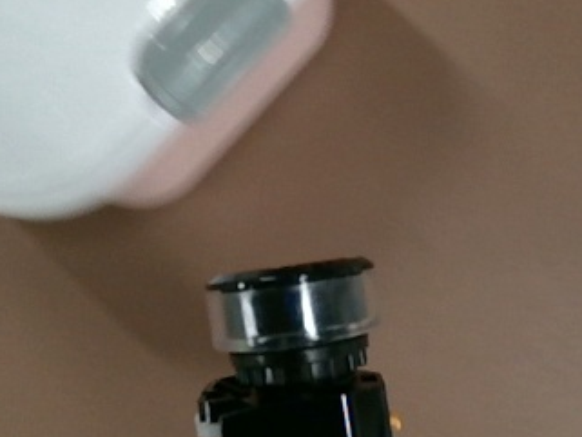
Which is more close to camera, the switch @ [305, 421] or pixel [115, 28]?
switch @ [305, 421]
